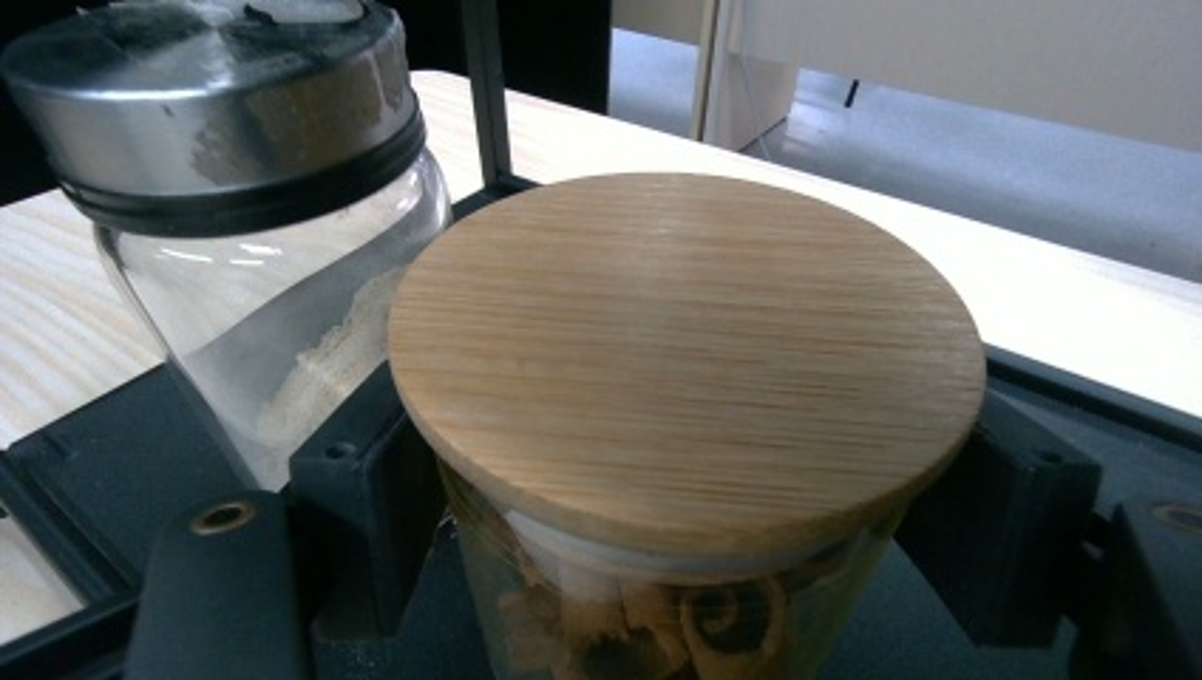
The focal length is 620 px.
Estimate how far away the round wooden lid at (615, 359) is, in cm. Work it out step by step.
Actual size: about 6.1 cm
Opposite edges: (388, 341), (981, 389)
Apparent size = sqrt((981 - 388)^2 + (389 - 341)^2) = 595 px
Depth = focal length * actual size / apparent size = 620 * 6.1 / 595 = 6.4 cm
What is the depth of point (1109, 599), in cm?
6.0
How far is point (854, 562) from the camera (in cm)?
6.1
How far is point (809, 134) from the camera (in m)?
1.840
